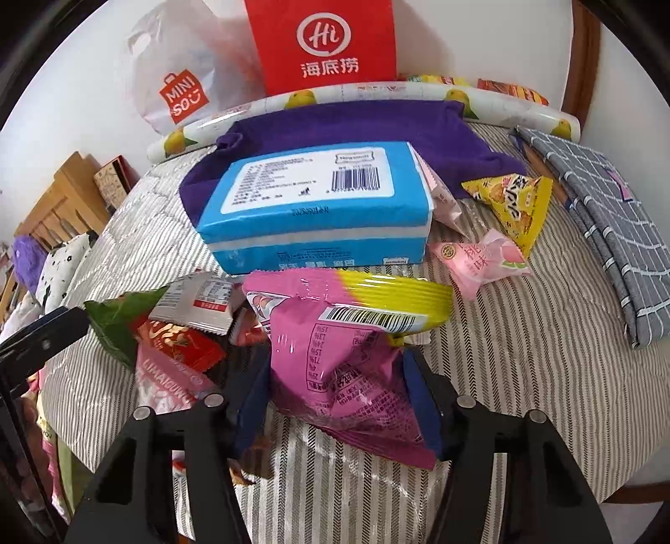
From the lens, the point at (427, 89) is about 11.7 in away.
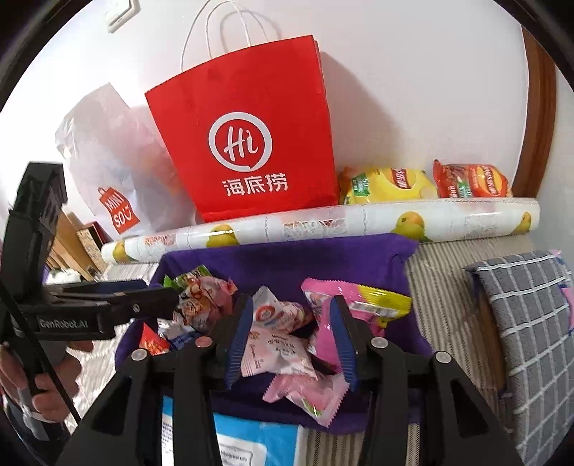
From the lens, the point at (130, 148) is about 9.9 in away.
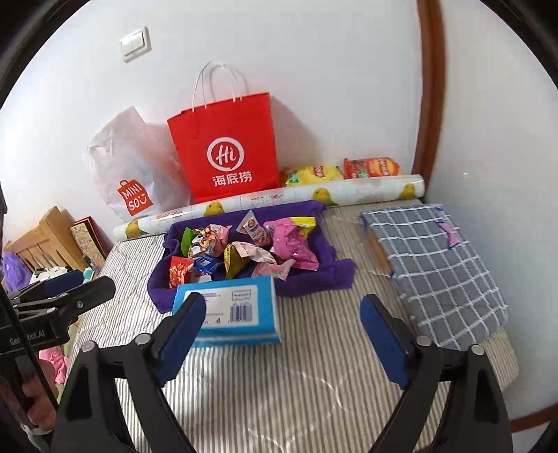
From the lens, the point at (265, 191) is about 18.9 in away.
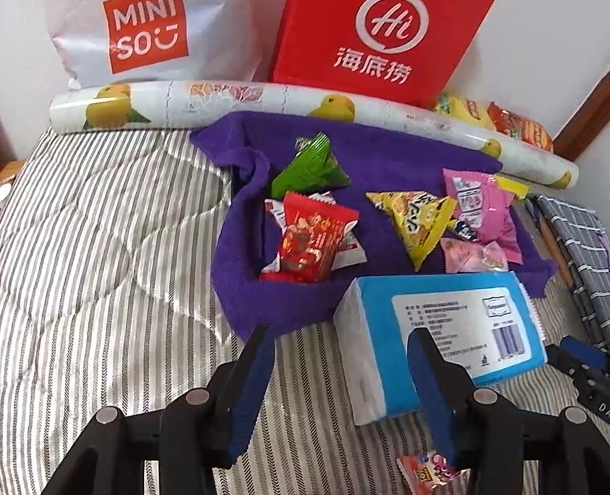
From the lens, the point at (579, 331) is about 11.6 in away.
